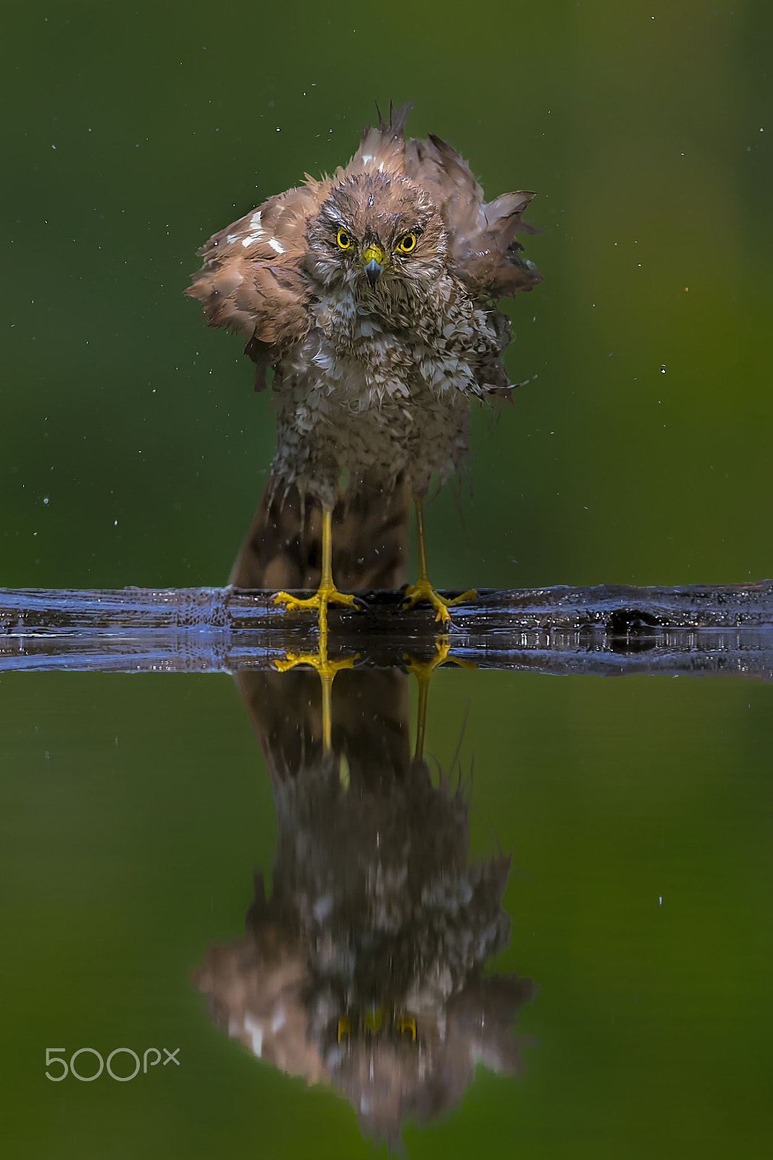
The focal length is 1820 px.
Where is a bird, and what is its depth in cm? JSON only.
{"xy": [371, 330], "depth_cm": 85.8}
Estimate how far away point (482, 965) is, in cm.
48.7
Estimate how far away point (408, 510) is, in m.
0.97
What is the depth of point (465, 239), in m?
0.87
